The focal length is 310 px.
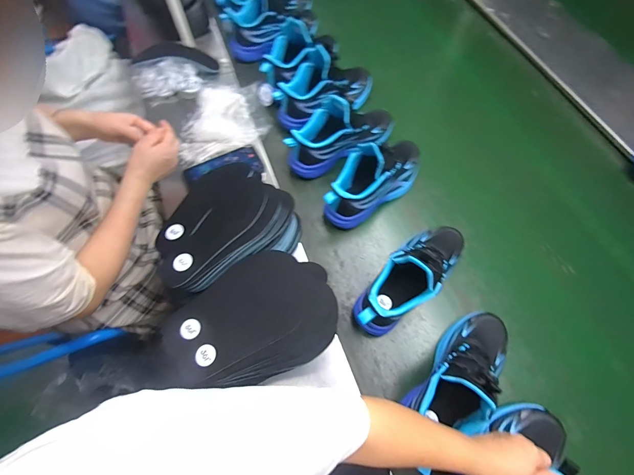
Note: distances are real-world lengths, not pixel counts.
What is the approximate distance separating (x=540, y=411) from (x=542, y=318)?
0.602ft

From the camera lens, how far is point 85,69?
2.986 ft

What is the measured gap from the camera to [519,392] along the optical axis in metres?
0.54

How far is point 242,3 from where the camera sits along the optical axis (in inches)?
32.90

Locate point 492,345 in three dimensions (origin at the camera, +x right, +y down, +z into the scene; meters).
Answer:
(0.284, 0.175, 0.509)

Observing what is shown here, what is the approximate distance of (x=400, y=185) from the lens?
25.91 inches

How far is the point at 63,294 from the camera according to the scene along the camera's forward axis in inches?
15.99

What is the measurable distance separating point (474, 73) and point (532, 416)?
0.98 meters

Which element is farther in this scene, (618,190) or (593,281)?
(618,190)

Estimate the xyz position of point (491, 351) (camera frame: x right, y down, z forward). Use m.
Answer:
(0.280, 0.183, 0.504)

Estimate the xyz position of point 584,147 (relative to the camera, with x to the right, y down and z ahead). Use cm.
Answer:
(66.9, -22.4, 78.4)

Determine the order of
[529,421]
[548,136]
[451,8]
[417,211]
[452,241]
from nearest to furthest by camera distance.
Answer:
[529,421]
[452,241]
[417,211]
[548,136]
[451,8]

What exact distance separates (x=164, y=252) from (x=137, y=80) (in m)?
0.54

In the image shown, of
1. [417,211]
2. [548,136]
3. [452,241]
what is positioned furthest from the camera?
[548,136]

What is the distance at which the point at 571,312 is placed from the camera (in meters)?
0.60

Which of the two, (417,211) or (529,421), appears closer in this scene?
(529,421)

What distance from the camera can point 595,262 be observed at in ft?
2.08

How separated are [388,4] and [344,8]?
0.17 m

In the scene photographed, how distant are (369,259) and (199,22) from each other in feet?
2.68

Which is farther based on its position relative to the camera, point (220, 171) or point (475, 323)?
point (220, 171)

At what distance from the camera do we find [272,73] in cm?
72.8

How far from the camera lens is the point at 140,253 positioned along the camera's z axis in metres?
0.61

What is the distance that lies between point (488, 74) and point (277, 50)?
2.222 feet
